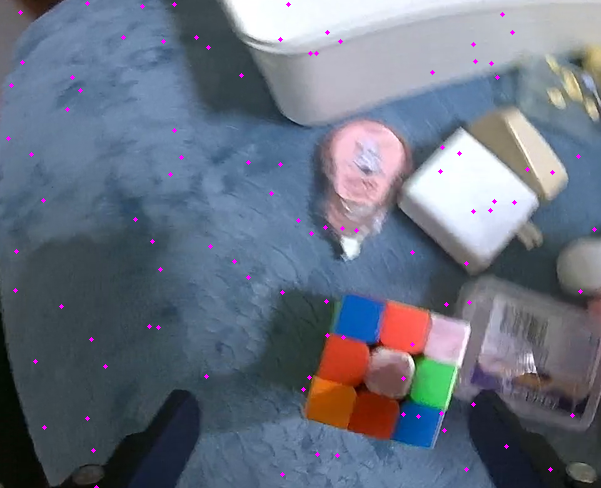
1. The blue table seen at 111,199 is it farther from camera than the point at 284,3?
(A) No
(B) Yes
(B)
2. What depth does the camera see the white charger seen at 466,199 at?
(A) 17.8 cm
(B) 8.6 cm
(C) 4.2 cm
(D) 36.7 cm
(A)
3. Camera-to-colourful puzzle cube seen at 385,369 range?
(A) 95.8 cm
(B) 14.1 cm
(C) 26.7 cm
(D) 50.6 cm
(B)
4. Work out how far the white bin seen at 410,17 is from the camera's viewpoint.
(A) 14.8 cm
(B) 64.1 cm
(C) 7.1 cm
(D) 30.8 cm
(A)
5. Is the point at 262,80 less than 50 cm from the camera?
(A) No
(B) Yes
(B)
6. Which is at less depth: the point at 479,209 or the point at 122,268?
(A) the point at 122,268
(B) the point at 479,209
(B)
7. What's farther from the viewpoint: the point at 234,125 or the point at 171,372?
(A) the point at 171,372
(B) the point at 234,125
(B)
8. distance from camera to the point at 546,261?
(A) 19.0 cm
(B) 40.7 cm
(A)
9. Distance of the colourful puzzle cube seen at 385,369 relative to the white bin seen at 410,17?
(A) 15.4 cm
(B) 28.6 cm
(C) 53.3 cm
(A)
